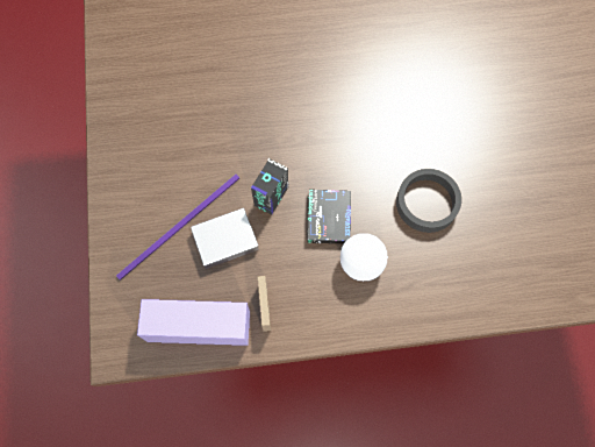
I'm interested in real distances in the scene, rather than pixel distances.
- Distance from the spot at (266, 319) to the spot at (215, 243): 14.0 cm
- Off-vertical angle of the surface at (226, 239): 90°
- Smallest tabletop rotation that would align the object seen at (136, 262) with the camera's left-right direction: 43°
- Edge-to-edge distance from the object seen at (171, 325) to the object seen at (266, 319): 1.7 cm
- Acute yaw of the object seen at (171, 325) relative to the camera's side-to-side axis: 2°
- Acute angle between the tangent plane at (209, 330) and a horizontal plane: 0°
